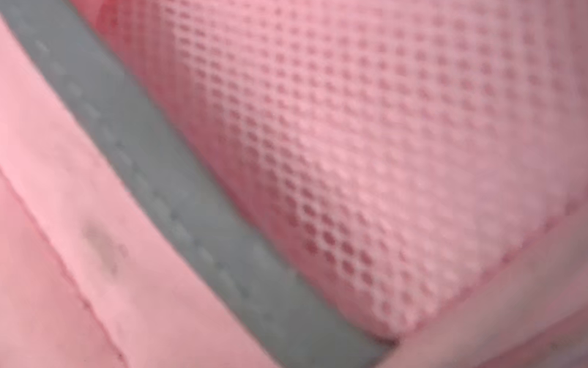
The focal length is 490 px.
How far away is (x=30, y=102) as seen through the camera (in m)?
0.061

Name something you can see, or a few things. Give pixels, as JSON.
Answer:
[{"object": "grey strip", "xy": [124, 105]}]

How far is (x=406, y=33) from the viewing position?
0.064 metres

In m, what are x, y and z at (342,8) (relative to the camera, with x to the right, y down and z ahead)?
(0.005, -0.021, 0.064)

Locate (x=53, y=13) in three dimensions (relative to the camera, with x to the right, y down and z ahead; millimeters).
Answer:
(-32, -21, 60)

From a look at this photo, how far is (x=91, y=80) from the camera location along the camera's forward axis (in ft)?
0.198

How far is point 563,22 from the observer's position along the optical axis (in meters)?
0.065

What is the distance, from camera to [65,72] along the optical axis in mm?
60

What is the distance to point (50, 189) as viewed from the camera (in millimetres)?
64

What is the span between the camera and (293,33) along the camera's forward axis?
0.211 ft

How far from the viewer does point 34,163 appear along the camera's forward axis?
63mm
